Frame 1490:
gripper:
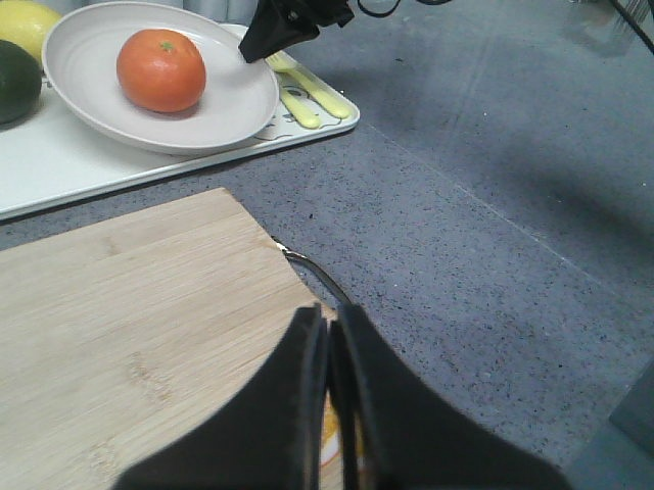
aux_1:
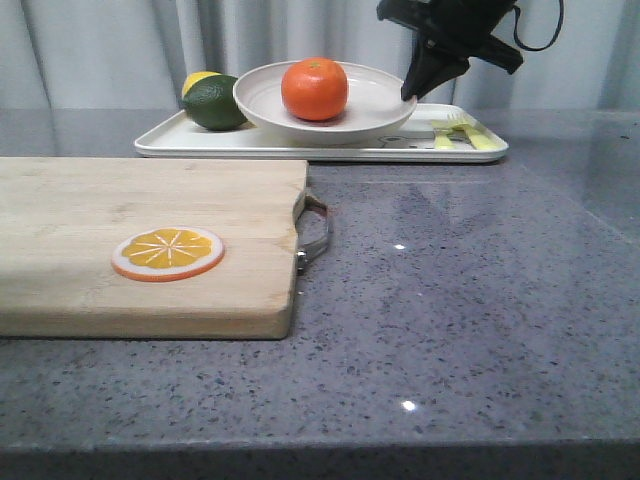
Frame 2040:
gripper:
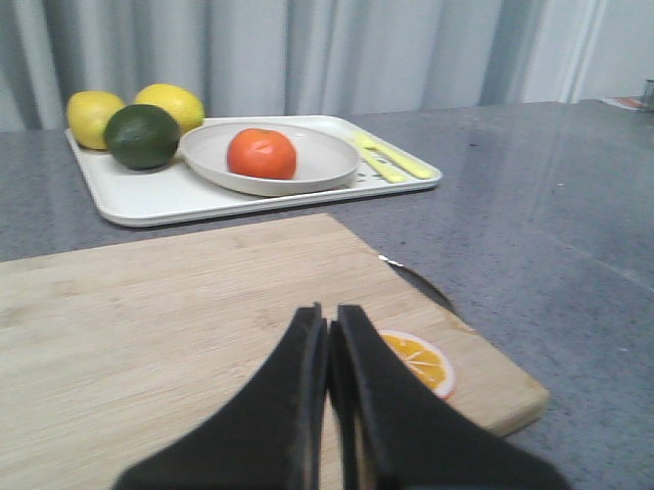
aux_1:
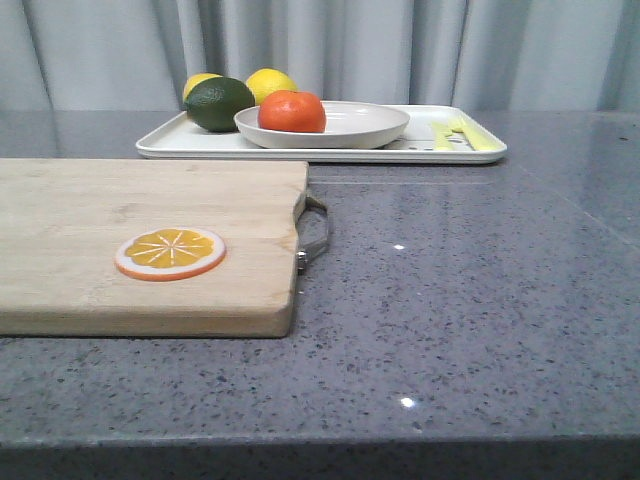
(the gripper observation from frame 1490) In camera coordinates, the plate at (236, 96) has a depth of 496 mm.
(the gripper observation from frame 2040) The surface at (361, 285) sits 356 mm from the camera.
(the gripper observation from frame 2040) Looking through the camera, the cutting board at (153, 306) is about 310 mm away.
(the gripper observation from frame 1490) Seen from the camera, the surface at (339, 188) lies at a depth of 446 mm.
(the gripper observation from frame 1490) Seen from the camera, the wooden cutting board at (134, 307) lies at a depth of 298 mm.
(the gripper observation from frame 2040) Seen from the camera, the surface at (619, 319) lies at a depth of 384 mm.
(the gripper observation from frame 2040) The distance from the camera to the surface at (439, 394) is 267 mm.
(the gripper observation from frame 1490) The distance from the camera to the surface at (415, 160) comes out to 503 mm.
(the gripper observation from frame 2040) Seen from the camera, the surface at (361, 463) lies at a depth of 76 mm.
